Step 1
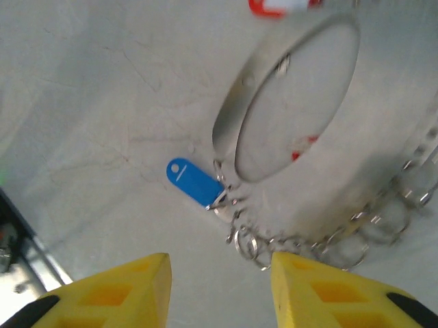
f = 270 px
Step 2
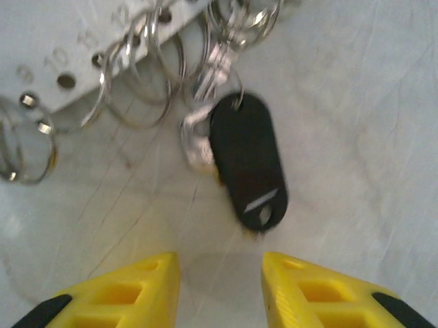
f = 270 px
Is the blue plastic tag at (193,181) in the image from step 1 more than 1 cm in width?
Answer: Yes.
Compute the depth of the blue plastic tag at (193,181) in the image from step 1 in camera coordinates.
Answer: 19.9 cm.
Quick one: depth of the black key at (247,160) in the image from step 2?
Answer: 8.7 cm.
